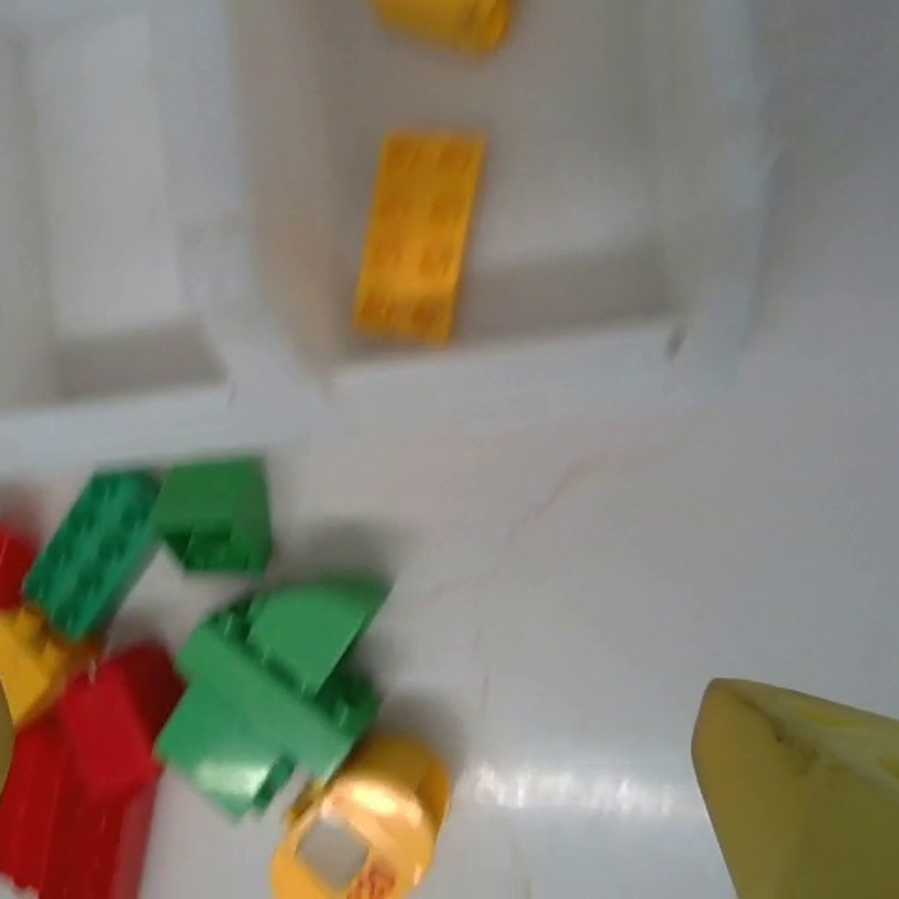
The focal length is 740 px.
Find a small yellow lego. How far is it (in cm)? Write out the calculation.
Location: (360, 838)
Opposite edges: (287, 817), (444, 817)
Span in the image = 444 - 287 = 157 px
Actual span ≈ 5.1 cm
Distance = focal length * actual span / span in the image = 740 * 5.1 / 157 = 24.0 cm
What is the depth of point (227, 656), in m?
0.24
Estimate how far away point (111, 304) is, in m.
0.28
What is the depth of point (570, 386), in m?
0.20
